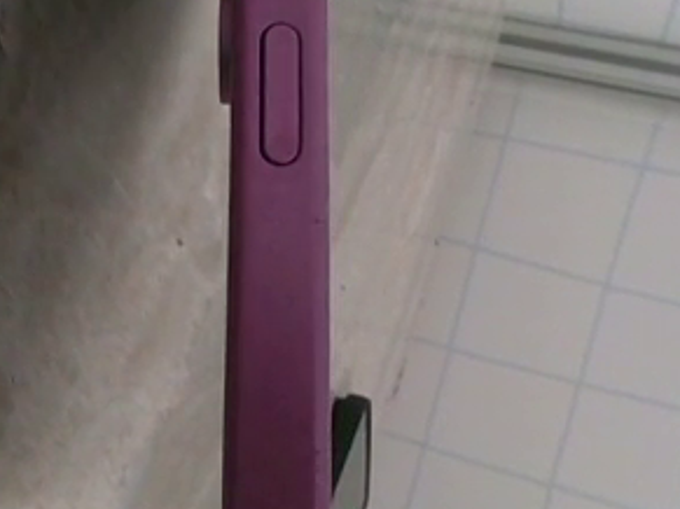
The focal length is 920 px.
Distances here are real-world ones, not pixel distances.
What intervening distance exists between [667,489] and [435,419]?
156mm

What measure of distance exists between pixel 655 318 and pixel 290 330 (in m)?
0.616

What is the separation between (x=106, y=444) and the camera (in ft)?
0.529

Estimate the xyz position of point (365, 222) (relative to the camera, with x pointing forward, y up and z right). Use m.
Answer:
(0.347, 0.012, 0.009)

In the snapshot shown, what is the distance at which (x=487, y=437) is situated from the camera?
64.0 cm

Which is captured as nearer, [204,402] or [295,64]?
[295,64]

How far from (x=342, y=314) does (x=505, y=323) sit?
33.5 centimetres

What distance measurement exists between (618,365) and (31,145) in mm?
581

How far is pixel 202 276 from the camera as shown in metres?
0.187

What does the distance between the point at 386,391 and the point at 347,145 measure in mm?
274

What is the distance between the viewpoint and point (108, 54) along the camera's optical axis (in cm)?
12.8

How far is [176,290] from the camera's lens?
0.577 feet

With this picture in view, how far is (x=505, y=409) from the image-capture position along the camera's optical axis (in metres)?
0.644

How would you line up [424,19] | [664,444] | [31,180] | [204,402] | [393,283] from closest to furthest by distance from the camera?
[31,180] → [204,402] → [424,19] → [393,283] → [664,444]

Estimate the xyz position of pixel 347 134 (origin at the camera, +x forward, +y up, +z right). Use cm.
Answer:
(28.2, 3.6, 0.2)

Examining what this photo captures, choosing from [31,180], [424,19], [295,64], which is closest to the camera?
[295,64]

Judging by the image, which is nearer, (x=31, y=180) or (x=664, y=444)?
(x=31, y=180)

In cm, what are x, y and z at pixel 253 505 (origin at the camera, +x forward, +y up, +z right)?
(6.8, -1.9, -0.7)

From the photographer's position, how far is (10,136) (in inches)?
4.32

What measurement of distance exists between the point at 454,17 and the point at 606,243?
28.9 cm

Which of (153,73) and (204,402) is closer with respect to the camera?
(153,73)

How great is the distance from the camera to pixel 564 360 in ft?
2.123

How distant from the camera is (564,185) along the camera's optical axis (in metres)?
0.679
